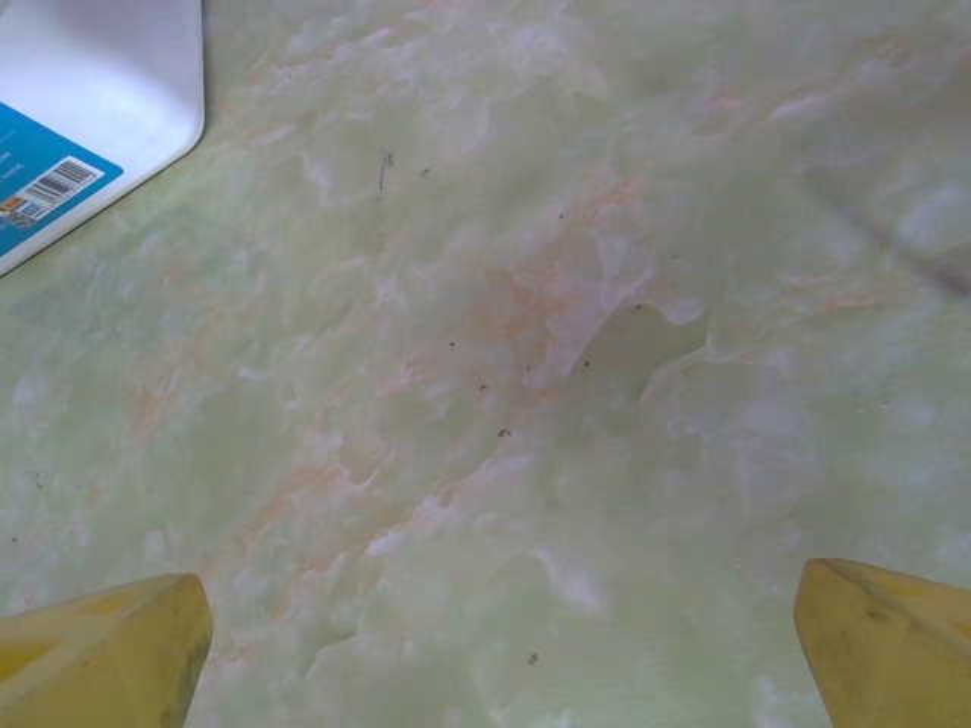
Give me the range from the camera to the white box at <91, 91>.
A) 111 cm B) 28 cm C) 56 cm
B)
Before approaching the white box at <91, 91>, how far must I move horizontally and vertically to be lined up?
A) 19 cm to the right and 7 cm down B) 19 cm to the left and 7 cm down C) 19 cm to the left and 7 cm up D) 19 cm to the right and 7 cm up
C)
